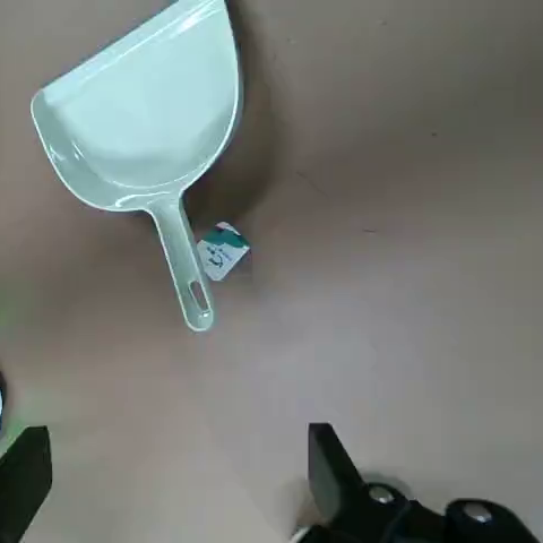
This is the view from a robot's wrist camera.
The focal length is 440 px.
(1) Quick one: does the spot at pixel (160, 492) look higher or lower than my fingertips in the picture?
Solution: In the picture, the spot at pixel (160, 492) appears lower than the fingertips.
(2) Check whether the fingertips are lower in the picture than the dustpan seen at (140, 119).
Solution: Yes.
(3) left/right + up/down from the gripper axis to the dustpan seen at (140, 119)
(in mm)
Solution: Aligning the claw with the dustpan seen at (140, 119) in the gripper's frame takes 62 mm left and 179 mm up.
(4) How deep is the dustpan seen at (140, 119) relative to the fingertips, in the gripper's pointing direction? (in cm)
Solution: About 32.3 cm along the axis.
